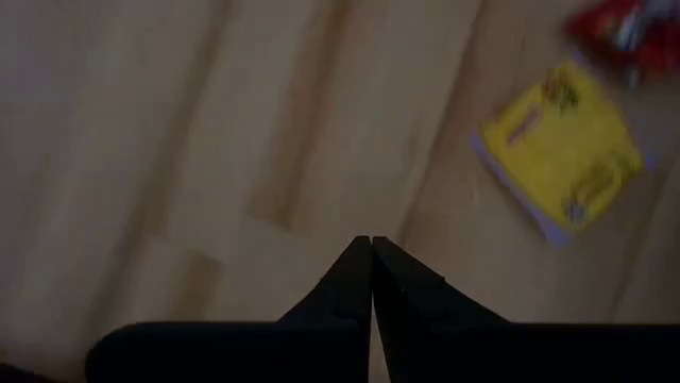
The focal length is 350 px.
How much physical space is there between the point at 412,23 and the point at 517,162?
103mm

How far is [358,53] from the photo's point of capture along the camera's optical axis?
0.681 feet

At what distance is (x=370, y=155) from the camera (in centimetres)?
20.8

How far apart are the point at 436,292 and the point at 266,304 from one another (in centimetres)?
16.0

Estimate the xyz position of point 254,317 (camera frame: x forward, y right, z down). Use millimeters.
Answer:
(208, -53, 74)

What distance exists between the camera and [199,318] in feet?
0.682

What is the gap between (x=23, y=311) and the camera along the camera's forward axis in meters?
0.207

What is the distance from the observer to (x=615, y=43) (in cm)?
19.0

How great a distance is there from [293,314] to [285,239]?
14.9cm

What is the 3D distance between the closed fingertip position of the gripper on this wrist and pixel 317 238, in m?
0.102

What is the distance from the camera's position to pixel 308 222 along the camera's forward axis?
0.682 ft

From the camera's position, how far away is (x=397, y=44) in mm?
208

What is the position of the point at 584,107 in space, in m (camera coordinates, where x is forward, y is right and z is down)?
(0.195, 0.139, -0.050)

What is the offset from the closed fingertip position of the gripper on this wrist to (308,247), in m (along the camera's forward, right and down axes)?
(0.098, -0.030, 0.013)

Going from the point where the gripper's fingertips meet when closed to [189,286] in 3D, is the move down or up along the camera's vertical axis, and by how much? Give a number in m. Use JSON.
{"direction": "down", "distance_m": 0.037}

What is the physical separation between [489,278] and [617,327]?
18.7 cm

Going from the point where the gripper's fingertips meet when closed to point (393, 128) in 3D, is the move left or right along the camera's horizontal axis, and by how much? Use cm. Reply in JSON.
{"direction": "right", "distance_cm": 2.1}

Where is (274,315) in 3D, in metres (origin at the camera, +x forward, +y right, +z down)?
(0.208, -0.041, 0.073)

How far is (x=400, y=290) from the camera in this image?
0.072m

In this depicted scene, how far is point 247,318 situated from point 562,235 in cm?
19.3

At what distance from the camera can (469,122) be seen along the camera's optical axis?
0.208 m

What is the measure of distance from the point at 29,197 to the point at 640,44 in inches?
14.39
